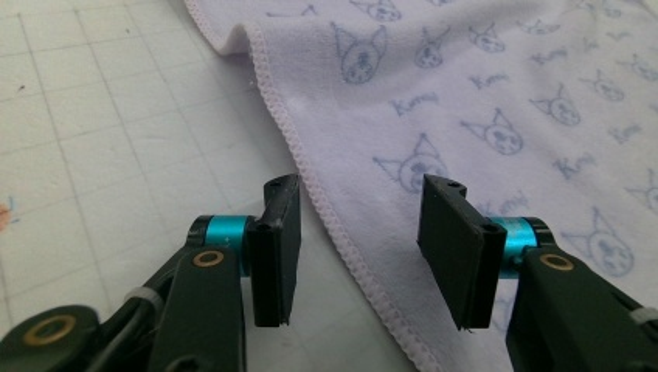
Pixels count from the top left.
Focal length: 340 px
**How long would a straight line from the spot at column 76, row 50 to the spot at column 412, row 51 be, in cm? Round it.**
15 cm

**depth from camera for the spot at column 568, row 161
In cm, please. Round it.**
16 cm

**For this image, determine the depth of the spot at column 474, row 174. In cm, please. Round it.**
13 cm

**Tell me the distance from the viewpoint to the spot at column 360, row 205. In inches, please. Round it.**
4 in

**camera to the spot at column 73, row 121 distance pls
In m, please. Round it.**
0.12 m

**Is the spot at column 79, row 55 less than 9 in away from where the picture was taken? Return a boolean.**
true

